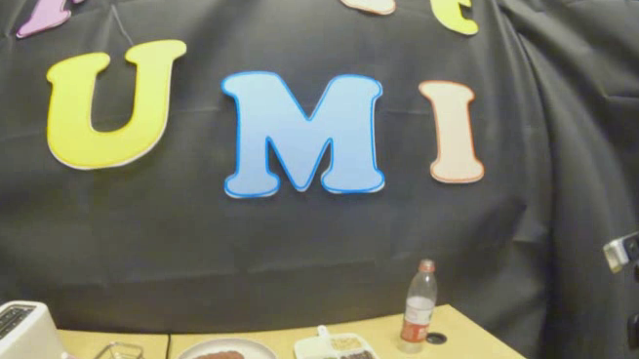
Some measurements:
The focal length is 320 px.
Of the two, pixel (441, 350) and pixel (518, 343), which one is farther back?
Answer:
That would be pixel (518, 343).
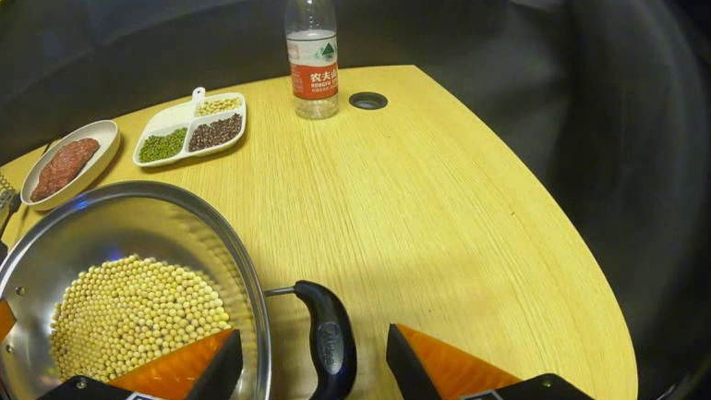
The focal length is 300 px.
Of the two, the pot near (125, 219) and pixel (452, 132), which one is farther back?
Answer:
That would be pixel (452, 132).
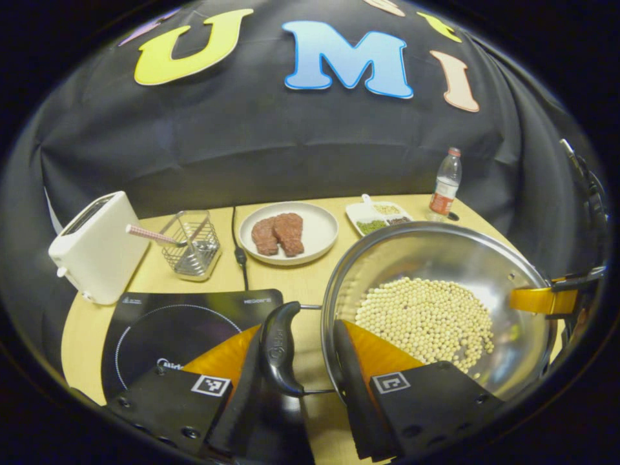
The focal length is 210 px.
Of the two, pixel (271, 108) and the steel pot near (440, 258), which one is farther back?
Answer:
That would be pixel (271, 108).
